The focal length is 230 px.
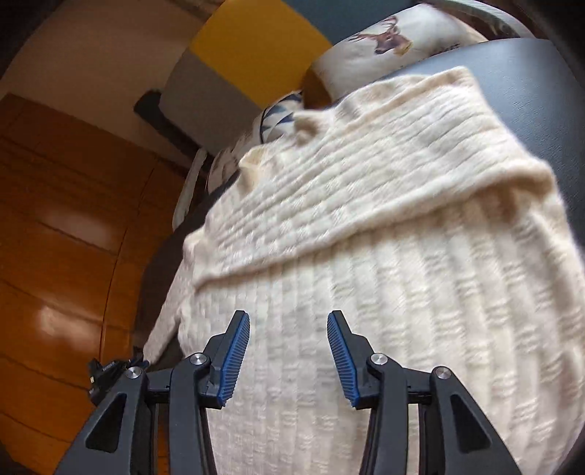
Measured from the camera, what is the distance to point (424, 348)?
0.097 metres

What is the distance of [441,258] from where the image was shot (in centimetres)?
10.6

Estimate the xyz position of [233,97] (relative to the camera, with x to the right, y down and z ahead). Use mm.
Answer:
(-212, -606, 697)

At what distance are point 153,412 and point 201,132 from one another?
3.536 ft

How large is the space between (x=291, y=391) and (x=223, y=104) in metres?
0.948

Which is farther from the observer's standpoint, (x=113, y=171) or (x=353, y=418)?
(x=113, y=171)

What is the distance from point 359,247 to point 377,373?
94 mm

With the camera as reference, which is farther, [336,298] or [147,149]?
[147,149]

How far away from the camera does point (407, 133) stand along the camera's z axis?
0.436 feet

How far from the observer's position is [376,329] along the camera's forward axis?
0.121m

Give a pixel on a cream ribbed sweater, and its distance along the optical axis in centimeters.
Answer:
[365,227], 14.4 centimeters

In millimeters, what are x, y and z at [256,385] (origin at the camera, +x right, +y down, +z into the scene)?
(-27, 112, 169)

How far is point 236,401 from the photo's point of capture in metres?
0.179

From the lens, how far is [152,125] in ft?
2.895

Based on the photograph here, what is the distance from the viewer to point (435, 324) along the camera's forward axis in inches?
3.86

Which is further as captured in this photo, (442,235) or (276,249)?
(276,249)

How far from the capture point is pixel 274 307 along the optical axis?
7.34 inches
